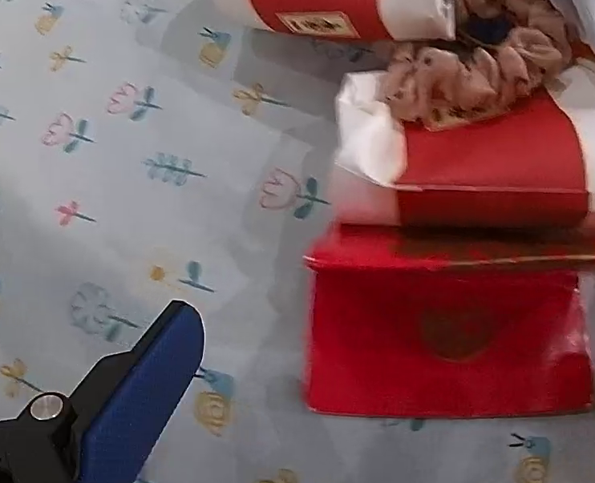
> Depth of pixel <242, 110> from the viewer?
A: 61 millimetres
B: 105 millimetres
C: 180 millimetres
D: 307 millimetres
C
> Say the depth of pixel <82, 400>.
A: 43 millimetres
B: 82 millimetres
B
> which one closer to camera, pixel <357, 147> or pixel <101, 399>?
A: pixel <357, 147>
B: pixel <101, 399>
B
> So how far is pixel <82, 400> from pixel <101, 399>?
4 millimetres
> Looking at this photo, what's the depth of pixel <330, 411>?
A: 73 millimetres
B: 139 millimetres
B
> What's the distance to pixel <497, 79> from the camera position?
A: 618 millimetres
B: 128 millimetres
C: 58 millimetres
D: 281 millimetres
B
